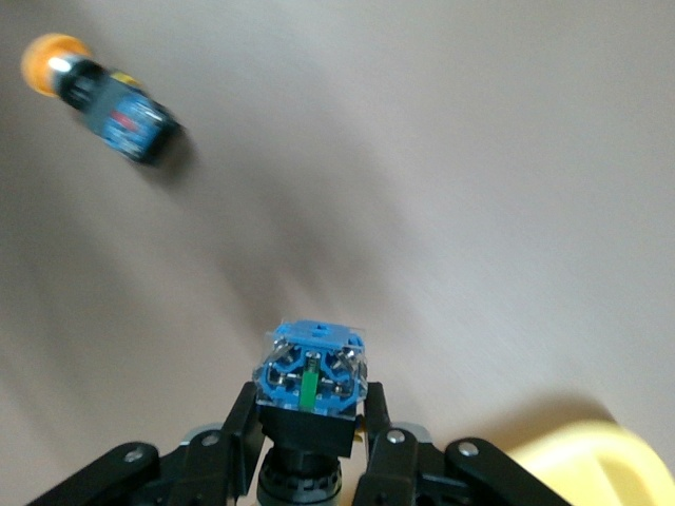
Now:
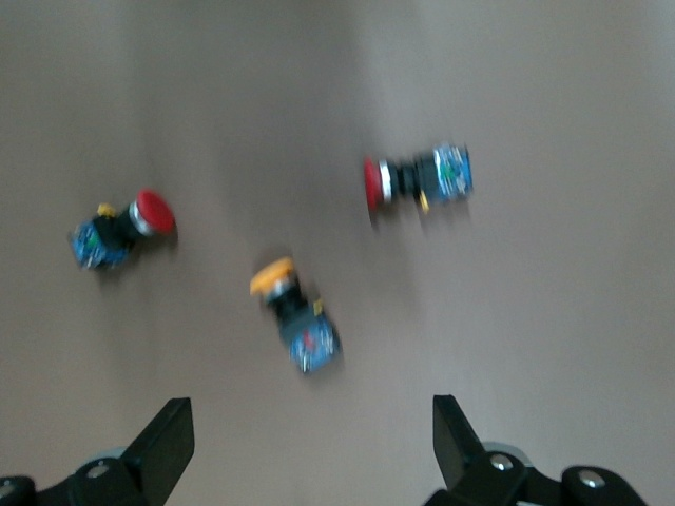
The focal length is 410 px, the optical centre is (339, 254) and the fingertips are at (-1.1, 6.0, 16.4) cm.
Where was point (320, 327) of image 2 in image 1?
[134, 98]
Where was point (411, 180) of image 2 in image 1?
out of view
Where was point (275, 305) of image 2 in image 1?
[66, 87]
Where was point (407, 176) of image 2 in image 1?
out of view
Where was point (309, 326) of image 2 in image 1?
[118, 98]
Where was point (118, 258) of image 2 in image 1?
out of view
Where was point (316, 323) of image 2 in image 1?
[128, 93]
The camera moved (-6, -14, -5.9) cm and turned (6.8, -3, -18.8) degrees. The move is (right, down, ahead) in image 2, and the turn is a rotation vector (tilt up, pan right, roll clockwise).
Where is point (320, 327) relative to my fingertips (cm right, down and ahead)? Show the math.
Match in image 1: (134, 98)
Lens distortion: small
With the camera's turn undone = (134, 98) rotated by (-6.8, 3, 18.8) degrees = (217, 104)
Parallax in y = 104 - 327 = -223 px
Pixels from centre = 104 - 254 = -150 px
Depth = (focal length · move down - pixels from centre · move ahead) / parallax = (410 · (-14) - (-150) · (-5.9)) / (-223) = (-5740 - 885) / (-223) = -6625 / (-223) = 29.7 cm
Right of the camera = (x - centre x) · depth / focal length = (320 - 339) · 29.7 / 410 = -1.4 cm
Down from the camera = (y - centre y) · depth / focal length = (327 - 254) · 29.7 / 410 = 5.3 cm
From the fingertips = (right, down, depth) - fingertips = (-1.4, 5.3, 29.7) - (-1.1, 6.0, 16.4) = (-0.3, -0.7, 13.3) cm
Between the fingers? no
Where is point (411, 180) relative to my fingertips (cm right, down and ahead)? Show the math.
Match in image 1: out of view, so can't triangulate
Estimated depth ≈ 29.9 cm
Right of the camera = (x - centre x) · depth / focal length = (411 - 339) · 29.9 / 410 = 5.3 cm
Down from the camera = (y - centre y) · depth / focal length = (180 - 254) · 29.9 / 410 = -5.4 cm
From the fingertips = (right, down, depth) - fingertips = (5.3, -5.4, 29.9) - (-1.1, 6.0, 16.4) = (6.4, -11.4, 13.5) cm
Between the fingers? no
